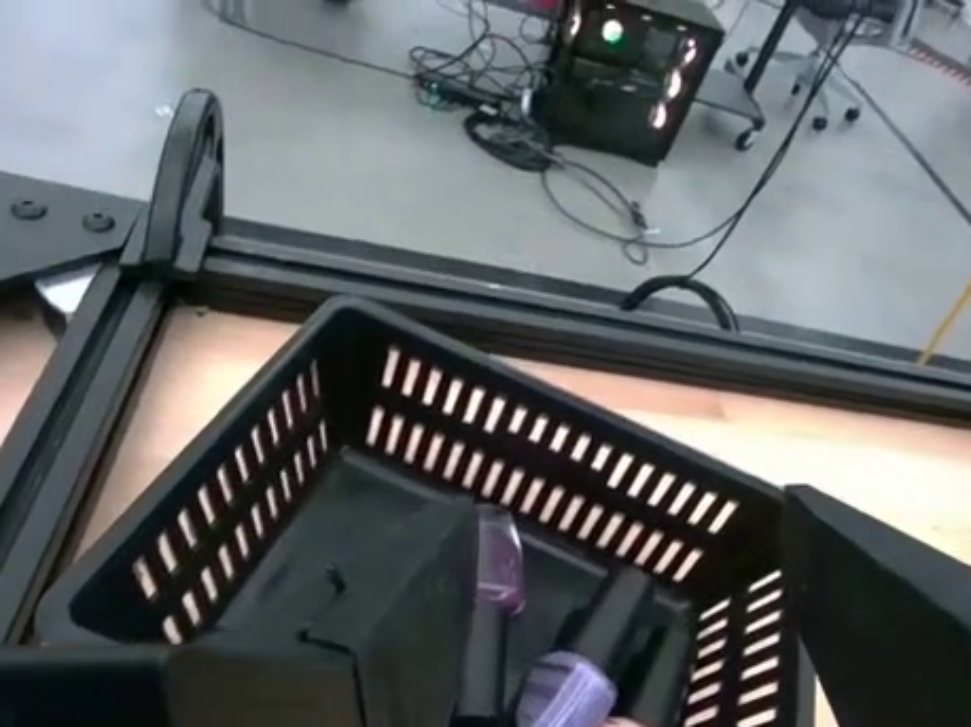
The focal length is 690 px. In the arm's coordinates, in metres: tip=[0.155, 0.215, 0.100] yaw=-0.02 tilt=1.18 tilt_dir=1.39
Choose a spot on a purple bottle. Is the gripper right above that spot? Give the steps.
Purple bottle: at (562, 696)
Spot straight below the gripper: (473, 719)
Offset right in the picture ~ 0.021 m
Offset up in the picture ~ 0.006 m
Picture right, in the arm's axes = (cos(yaw), sin(yaw)) = (cos(-0.02), sin(-0.02)) = (1.000, -0.020)
Picture up, in the arm's axes = (-sin(yaw), cos(yaw)) = (0.020, 1.000)
Move = offset right * picture right + offset up * picture up = 0.021 * (1.000, -0.020) + 0.006 * (0.020, 1.000) = (0.021, 0.006) m
Target = tip + move = (0.155, 0.215) + (0.021, 0.006) = (0.176, 0.221) m
Length of the move = sqrt(0.021**2 + 0.006**2) = 0.022 m
Lined up (within 0.02 m)? 0.022 >= 0.02, so no
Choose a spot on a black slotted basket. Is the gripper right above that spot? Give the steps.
Black slotted basket: at (412, 427)
Spot straight below the gripper: (473, 719)
Offset right in the picture ~ -0.030 m
Offset up in the picture ~ 0.084 m
Picture right, in the arm's axes = (cos(yaw), sin(yaw)) = (cos(-0.02), sin(-0.02)) = (1.000, -0.020)
Picture up, in the arm's axes = (-sin(yaw), cos(yaw)) = (0.020, 1.000)
Move = offset right * picture right + offset up * picture up = -0.030 * (1.000, -0.020) + 0.084 * (0.020, 1.000) = (-0.028, 0.085) m
Target = tip + move = (0.155, 0.215) + (-0.028, 0.085) = (0.127, 0.300) m
Length of the move = sqrt((-0.028)**2 + 0.085**2) = 0.089 m
Lined up (within 0.02 m)? 0.089 >= 0.02, so no
